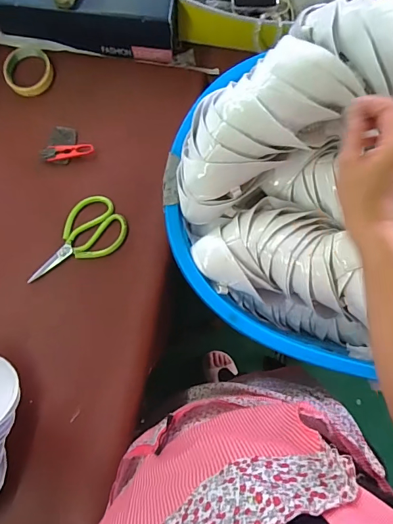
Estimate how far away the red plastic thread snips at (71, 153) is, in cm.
70.2
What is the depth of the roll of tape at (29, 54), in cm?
75.1
